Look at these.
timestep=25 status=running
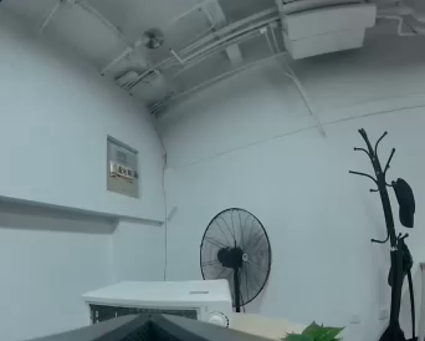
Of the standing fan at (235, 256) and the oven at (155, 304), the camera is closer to the oven.
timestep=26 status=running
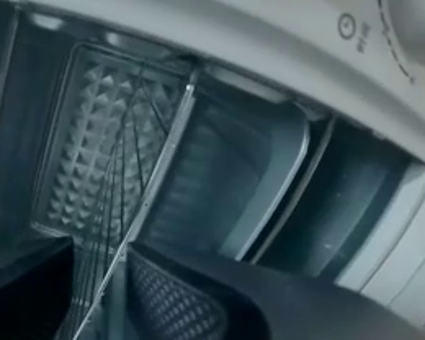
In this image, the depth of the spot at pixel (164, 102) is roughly 1 foot.
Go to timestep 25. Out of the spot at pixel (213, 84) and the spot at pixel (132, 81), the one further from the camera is the spot at pixel (213, 84).
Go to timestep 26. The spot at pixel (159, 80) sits 1 foot from the camera.
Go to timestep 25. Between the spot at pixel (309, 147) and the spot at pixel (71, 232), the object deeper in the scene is the spot at pixel (309, 147).
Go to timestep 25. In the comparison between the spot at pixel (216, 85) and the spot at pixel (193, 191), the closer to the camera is the spot at pixel (193, 191).
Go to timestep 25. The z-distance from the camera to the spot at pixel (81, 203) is 4 feet.
